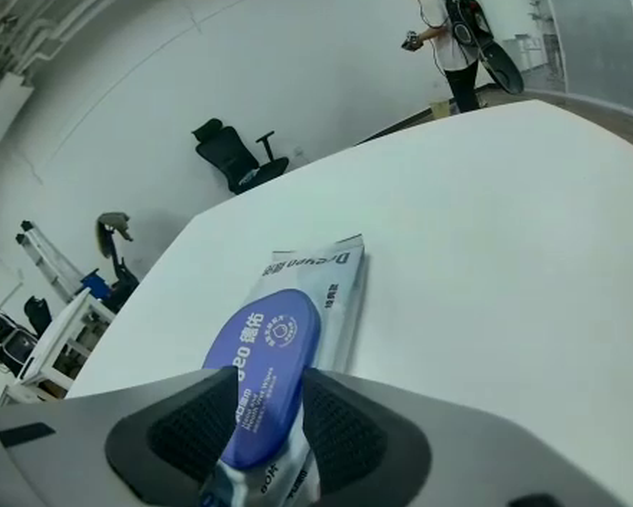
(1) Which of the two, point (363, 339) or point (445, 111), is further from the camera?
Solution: It would be point (445, 111).
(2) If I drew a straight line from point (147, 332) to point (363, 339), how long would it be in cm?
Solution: approx 31.1cm
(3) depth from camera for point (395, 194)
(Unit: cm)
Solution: About 28.1cm.
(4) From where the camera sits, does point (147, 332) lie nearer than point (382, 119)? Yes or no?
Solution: Yes
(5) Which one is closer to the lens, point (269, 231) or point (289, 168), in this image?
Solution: Point (269, 231) is in front.
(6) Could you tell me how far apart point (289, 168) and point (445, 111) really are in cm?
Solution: Somewhere around 204.3cm.
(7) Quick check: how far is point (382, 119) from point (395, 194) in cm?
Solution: Around 284.9cm, point to point.
